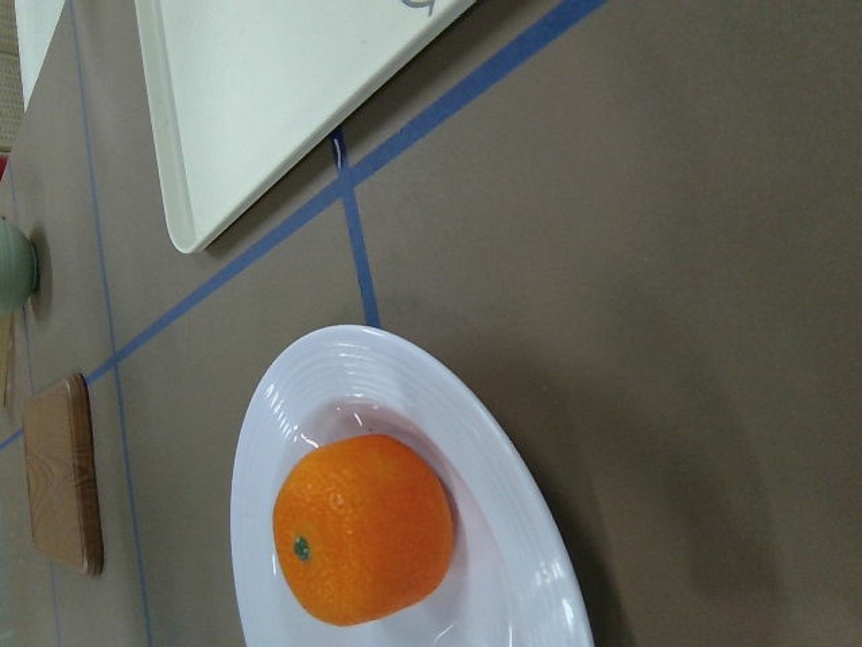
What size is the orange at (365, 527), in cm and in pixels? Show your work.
Real size: about 6.4 cm
Endpoints: (277, 554), (447, 503)
Apparent size = sqrt((447 - 277)^2 + (554 - 503)^2) = 177 px
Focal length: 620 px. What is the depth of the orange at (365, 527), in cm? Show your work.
Distance = focal length * real size / apparent size = 620 * 6.4 / 177 = 22.4 cm
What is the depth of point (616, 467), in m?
0.191
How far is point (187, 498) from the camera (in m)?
0.455
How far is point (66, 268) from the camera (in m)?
0.697
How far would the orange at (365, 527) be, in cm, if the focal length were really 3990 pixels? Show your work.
Distance = focal length * real size / apparent size = 3990 * 6.4 / 177 = 144.3 cm
